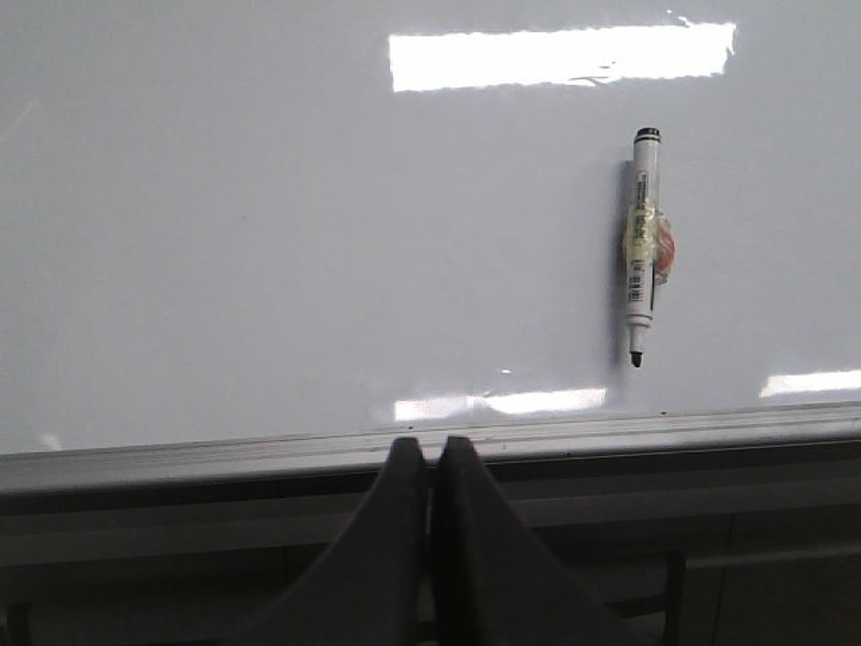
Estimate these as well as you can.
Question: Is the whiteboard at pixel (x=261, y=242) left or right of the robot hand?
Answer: left

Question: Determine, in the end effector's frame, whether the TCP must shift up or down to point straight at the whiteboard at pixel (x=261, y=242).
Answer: down

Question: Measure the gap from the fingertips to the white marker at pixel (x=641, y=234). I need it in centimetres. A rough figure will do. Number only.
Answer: 27

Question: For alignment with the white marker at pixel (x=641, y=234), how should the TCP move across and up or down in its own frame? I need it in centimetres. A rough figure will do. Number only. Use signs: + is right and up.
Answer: 12, -2

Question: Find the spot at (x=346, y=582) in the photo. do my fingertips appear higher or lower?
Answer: higher

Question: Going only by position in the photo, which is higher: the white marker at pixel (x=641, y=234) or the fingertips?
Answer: the white marker at pixel (x=641, y=234)

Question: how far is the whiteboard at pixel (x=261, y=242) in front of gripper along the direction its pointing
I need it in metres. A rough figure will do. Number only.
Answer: 0.25

